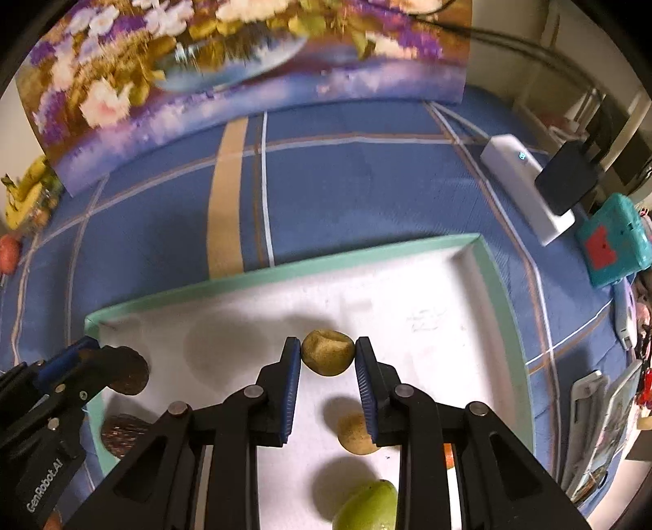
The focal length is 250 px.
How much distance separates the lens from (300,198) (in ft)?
0.579

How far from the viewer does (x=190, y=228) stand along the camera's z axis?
17.2cm

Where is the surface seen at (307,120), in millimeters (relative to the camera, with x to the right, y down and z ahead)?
(-18, -163, 218)

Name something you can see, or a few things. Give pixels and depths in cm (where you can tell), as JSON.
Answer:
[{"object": "yellowish-brown round fruit", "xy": [327, 358], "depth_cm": 11.2}, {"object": "similar tan fruit", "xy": [355, 433], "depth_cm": 10.8}, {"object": "green fruit", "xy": [368, 508]}]

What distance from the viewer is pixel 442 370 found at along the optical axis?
136 mm

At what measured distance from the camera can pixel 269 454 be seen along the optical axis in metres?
0.122

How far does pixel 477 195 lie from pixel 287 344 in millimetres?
198

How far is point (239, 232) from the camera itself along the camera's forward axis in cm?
16.7

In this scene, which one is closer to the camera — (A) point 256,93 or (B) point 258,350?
(B) point 258,350

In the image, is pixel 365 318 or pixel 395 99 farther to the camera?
pixel 395 99

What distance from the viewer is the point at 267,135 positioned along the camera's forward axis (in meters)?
0.211

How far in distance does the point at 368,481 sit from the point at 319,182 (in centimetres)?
21.1

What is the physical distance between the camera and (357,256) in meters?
0.136

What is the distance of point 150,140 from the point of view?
0.703ft

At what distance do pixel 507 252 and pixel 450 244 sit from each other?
0.068 meters

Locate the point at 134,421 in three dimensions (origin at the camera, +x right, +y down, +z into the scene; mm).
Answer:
(-141, 104, 121)

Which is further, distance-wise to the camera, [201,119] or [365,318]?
[201,119]

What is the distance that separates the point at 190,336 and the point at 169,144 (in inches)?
9.34
